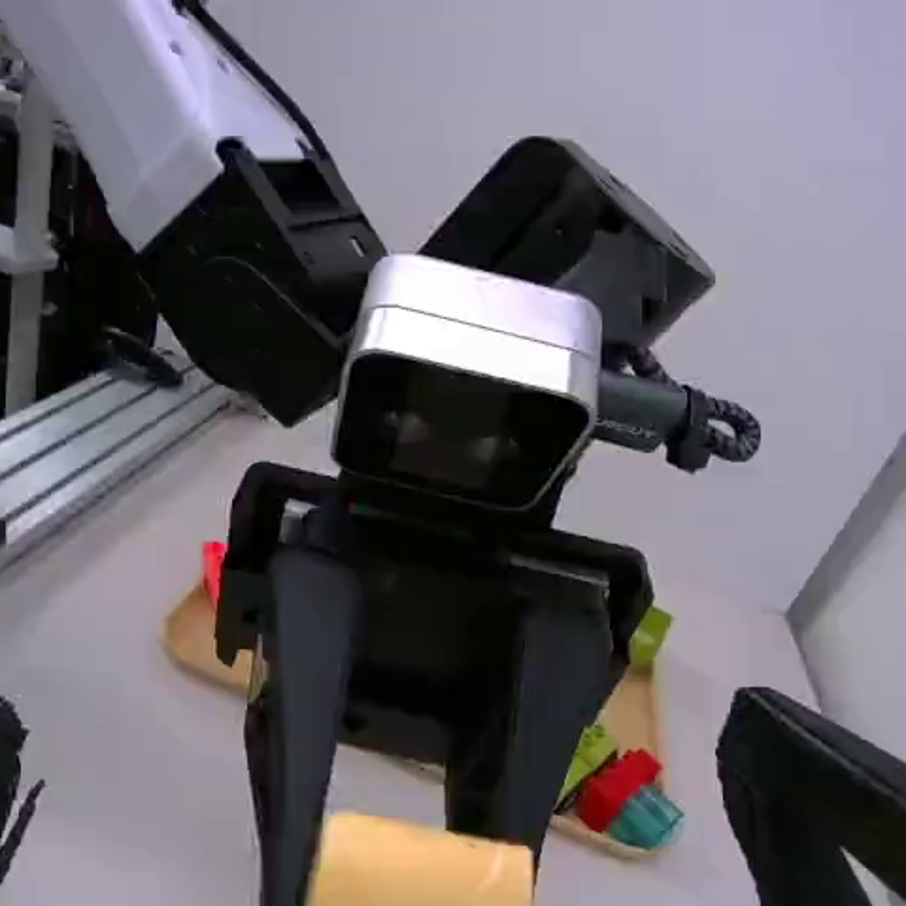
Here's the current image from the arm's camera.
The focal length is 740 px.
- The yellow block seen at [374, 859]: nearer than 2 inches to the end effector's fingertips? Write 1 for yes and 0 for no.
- 1
